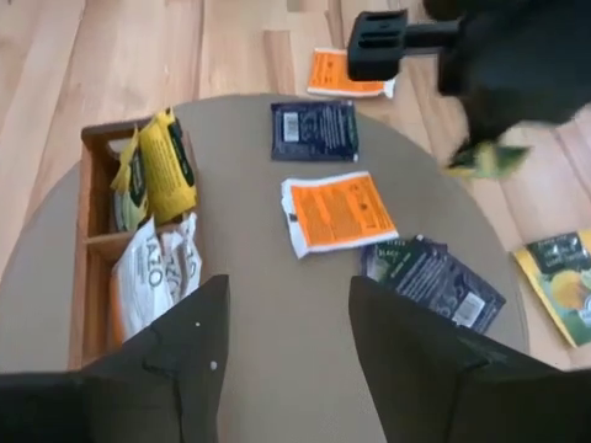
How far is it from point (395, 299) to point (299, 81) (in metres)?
0.340

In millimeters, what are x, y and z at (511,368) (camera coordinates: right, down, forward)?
(32, 22, 62)

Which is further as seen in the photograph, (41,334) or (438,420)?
(41,334)

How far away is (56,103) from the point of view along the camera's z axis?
362 millimetres

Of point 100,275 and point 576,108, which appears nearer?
point 576,108

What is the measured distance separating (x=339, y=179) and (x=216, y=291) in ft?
0.841

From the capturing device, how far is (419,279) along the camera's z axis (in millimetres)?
292

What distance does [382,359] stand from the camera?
0.088 metres

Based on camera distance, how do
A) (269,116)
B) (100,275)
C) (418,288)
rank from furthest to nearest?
(269,116)
(418,288)
(100,275)

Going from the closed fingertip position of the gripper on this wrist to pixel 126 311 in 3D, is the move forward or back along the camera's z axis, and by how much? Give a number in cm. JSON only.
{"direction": "forward", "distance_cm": 12.1}

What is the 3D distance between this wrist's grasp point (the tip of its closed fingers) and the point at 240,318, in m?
0.178

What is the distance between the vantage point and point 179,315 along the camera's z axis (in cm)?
7.6

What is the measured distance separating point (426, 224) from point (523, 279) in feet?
0.255

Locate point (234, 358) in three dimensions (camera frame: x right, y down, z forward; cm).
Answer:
(-4.1, 9.2, 26.3)

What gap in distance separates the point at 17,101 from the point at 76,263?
9.17 inches

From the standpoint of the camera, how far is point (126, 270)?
0.238 m

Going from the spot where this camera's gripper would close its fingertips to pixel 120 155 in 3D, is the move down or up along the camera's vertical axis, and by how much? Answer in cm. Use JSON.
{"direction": "up", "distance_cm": 6.8}

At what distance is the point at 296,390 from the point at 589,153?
324mm

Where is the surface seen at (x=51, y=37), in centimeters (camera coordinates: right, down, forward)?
(-26.5, -20.0, 40.6)

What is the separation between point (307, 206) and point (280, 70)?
0.535ft

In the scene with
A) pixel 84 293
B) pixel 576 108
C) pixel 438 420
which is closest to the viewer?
pixel 438 420

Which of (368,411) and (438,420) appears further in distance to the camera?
(368,411)

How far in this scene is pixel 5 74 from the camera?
0.376 m

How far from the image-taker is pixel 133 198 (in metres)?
0.255

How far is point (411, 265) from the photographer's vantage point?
0.978 ft

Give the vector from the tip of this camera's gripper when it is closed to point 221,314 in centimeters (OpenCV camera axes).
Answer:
(-1.6, 0.1, -2.5)

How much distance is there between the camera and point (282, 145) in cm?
34.7
